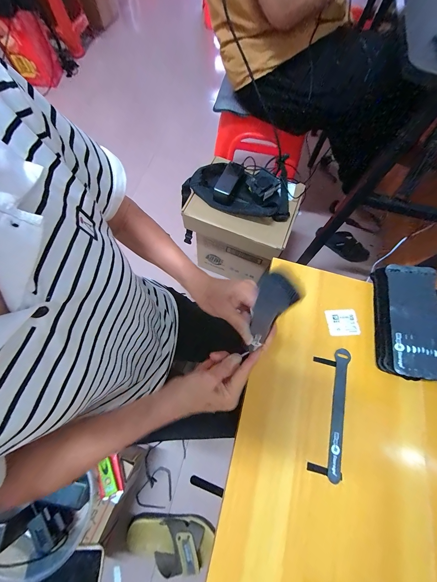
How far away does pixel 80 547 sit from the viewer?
522 mm

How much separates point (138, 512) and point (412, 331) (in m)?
0.879

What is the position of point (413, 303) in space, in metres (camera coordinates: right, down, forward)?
(0.365, 0.024, 0.425)

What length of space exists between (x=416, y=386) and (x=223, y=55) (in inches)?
35.63

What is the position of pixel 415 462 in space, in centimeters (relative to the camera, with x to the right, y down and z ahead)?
(32.7, 28.6, 37.6)

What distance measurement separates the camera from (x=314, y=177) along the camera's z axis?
1.066 m

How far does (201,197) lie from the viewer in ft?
2.329

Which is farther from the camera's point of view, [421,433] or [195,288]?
[421,433]

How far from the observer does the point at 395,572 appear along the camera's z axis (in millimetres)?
316

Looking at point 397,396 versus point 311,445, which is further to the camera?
point 397,396

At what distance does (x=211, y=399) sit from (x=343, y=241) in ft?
3.700

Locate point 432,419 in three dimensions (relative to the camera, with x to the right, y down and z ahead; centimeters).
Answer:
(37.3, 22.4, 39.5)

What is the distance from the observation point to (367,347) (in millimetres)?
419

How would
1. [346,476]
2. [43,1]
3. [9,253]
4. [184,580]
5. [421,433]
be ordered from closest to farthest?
[9,253]
[346,476]
[421,433]
[184,580]
[43,1]

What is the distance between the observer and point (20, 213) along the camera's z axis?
0.154 meters

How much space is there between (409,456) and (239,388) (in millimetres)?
339

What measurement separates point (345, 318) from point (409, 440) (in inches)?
8.73

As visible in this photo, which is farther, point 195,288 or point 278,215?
point 278,215

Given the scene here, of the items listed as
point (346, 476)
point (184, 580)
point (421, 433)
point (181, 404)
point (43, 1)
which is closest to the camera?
point (181, 404)

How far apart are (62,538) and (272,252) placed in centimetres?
86.9

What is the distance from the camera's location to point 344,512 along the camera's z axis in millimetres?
335

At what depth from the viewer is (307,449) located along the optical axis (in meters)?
0.354

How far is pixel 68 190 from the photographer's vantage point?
0.216m
